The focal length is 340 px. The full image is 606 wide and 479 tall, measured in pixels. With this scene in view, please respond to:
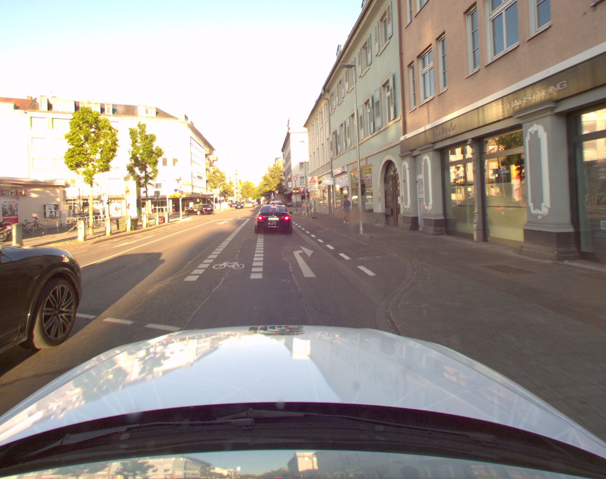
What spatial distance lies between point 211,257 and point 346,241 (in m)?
5.25

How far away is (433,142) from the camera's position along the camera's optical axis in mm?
12035

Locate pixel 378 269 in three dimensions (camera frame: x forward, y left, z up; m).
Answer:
(7.65, -1.58, -0.62)

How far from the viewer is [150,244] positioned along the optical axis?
1371 cm

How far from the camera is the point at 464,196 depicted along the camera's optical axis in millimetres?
60616

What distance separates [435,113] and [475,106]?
7.71 ft

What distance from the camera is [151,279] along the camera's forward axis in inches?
275

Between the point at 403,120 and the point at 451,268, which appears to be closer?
the point at 451,268

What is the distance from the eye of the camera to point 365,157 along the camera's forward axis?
64.8 feet

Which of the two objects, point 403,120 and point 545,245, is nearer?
point 545,245

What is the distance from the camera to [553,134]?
7.34m

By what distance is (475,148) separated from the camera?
1012 centimetres

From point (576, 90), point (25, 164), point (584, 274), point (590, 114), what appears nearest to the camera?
point (584, 274)

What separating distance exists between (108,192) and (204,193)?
2379 cm

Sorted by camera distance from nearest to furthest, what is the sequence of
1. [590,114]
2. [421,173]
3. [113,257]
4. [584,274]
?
1. [584,274]
2. [590,114]
3. [113,257]
4. [421,173]

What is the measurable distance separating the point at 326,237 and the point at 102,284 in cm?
930

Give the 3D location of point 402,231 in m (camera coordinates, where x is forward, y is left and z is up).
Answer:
(14.09, -3.91, 0.36)

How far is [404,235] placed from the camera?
12722 millimetres

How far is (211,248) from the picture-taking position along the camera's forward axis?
11483 mm

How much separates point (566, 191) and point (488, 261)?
2.11m

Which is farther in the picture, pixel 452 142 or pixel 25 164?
pixel 25 164

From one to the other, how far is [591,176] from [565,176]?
47 centimetres

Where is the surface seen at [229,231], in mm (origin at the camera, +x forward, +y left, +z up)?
(18551, 4230, 443)
